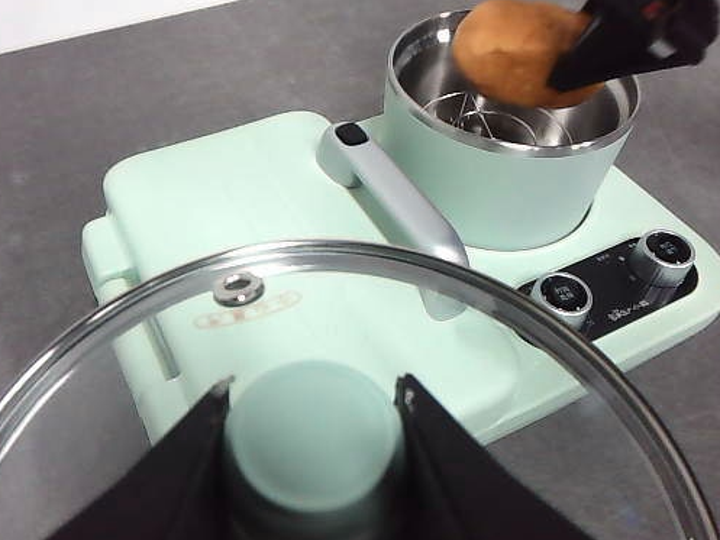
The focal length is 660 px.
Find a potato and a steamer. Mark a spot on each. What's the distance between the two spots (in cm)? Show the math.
Potato: pixel (517, 51), depth ≈ 38.9 cm
Steamer: pixel (509, 171), depth ≈ 37.6 cm
Gap in the image plane ≈ 7.3 cm
Depth gap = 38.9 - 37.6 = 1.3 cm
Distance = √(gap in the image plane² + depth gap²) = √(7.3² + 1.3²) = 7.4 cm
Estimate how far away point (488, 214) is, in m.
0.404
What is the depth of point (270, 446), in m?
0.101
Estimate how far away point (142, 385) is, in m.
0.181
